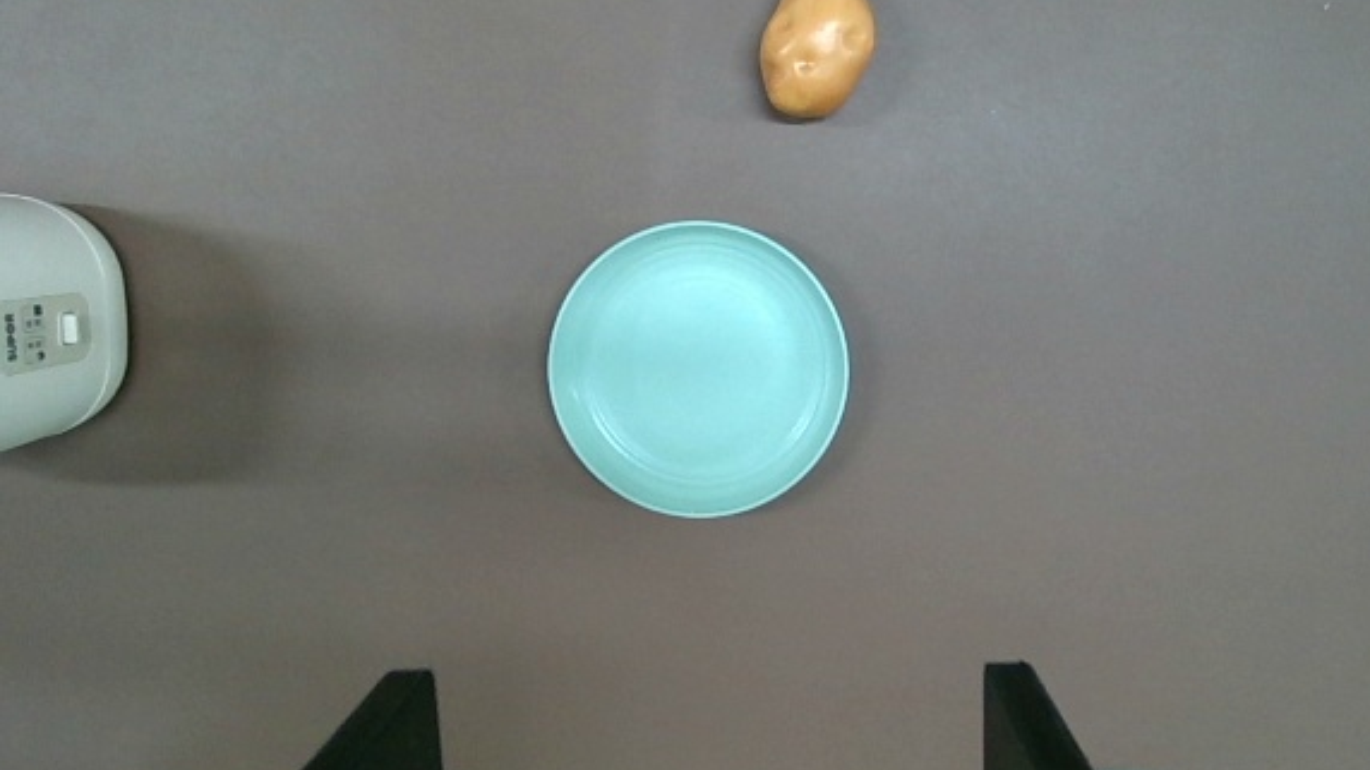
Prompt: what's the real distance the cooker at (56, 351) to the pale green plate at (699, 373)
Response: 15.4 in

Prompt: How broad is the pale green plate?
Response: 7.8 in

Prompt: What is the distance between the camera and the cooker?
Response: 21.8 in

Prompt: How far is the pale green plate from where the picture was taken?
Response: 24.6 in

